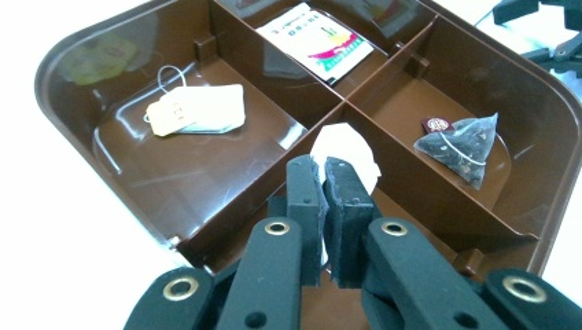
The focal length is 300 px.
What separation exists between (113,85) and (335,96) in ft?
0.477

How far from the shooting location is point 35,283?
0.156 m

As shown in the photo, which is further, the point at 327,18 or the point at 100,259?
the point at 327,18

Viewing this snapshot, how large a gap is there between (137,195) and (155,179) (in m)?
0.014

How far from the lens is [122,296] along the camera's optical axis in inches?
6.29

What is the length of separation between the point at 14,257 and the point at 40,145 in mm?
71

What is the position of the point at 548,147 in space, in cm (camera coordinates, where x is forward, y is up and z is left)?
(20.4, 1.2, -17.8)

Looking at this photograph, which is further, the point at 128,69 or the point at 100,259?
the point at 128,69

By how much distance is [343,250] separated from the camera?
78 mm

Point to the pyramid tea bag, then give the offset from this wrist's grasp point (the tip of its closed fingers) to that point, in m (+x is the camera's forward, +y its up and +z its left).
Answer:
(461, 146), offset (0.101, 0.021, -0.114)

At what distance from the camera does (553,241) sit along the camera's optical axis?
146 mm

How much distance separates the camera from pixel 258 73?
22.2 cm

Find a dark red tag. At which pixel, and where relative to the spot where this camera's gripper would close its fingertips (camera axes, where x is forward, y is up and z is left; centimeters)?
(435, 124), offset (12.5, 4.0, -10.7)

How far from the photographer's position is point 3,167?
0.182m

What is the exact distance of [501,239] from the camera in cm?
16.3

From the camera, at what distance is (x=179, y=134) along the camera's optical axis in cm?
20.5

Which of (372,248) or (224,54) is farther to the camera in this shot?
(224,54)

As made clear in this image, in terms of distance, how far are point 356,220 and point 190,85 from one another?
0.629 feet

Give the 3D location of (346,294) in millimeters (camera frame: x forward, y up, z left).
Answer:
(174, -76, -32)
